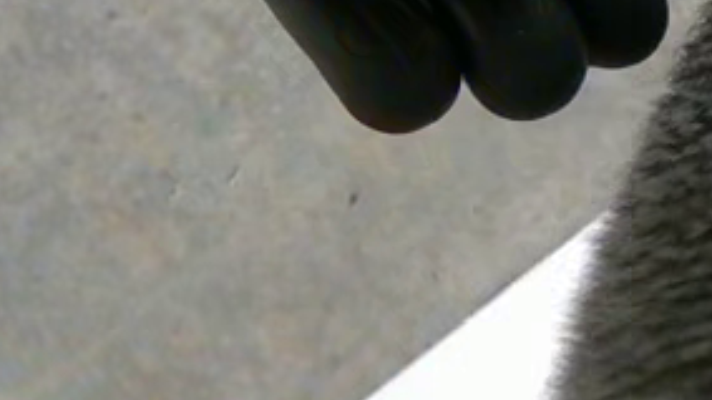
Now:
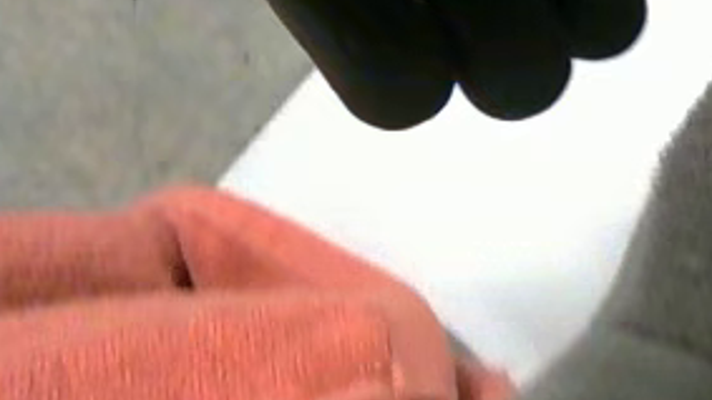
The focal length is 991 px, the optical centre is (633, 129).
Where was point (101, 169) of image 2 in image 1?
[278, 354]
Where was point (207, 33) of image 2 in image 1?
[406, 246]
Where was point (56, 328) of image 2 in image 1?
out of view
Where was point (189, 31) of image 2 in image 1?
[392, 240]
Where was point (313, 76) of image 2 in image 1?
[491, 304]
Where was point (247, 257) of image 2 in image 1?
out of view
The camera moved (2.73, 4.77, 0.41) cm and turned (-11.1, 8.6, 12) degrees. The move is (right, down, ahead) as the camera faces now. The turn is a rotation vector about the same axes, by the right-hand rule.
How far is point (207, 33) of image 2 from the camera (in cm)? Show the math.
Match in image 1: (406, 246)
Lens distortion: small
With the camera's turn undone = (406, 246) rotated by (11.1, -8.6, -12) degrees = (257, 118)
Shift in y = 118 − 33 = 85 px
Pixels from centre = 118 − 129 = -11 px
Depth = (focal length × move down − pixels from centre × move ahead) ÷ shift = (991 × 4.77 − (-11) × 0.41) ÷ 85 = (4727.07 − (-4.51)) ÷ 85 = 4731.58 ÷ 85 = 55.7 cm
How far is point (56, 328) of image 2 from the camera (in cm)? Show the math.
Match in image 1: out of view, so can't triangulate
Depth ≈ 23.3 cm
